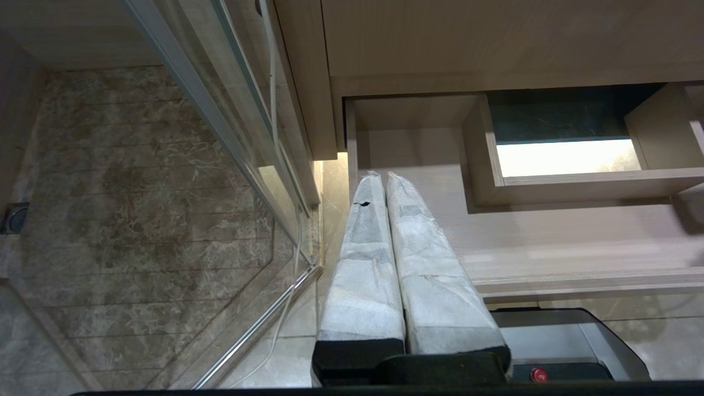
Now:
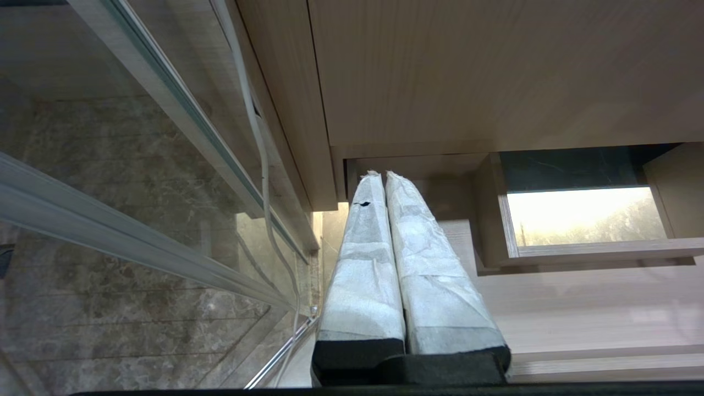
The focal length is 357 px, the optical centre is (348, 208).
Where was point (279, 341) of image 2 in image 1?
[281, 287]
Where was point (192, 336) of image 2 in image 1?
[199, 284]
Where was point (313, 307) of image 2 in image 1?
[314, 256]
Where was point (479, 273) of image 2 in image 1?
[470, 211]
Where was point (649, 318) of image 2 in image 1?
[628, 251]
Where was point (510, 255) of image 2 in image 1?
[497, 185]
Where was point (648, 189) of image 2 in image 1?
[629, 140]
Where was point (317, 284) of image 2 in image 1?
[317, 235]
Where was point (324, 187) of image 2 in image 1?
[324, 134]
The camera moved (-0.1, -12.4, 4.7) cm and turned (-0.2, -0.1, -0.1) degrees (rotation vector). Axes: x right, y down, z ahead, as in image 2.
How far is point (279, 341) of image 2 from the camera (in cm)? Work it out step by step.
Same point in image 1: (281, 287)
Lens distortion: small
Without the rotation = (281, 287) rotated by (0.2, 0.1, 0.1) degrees = (282, 286)
Disparity in y = 286 - 341 = -55 px
Pixels from centre = 286 - 208 = 78 px
Depth = (focal length * move down - pixels from centre * move ahead) / disparity = (357 * (-12.4) - 78 * 4.7) / (-55) = (-4426.8 - 366.6) / (-55) = -4793.4 / (-55) = 87.2 cm
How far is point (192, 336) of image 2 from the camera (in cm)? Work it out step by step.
Same point in image 1: (199, 284)
Lens distortion: small
Without the rotation = (199, 284) rotated by (0.2, 0.1, 0.1) degrees = (200, 282)
Disparity in y = 282 - 336 = -54 px
Pixels from centre = 282 - 208 = 74 px
Depth = (focal length * move down - pixels from centre * move ahead) / disparity = (357 * (-12.4) - 74 * 4.7) / (-54) = (-4426.8 - 347.8) / (-54) = -4774.6 / (-54) = 88.4 cm
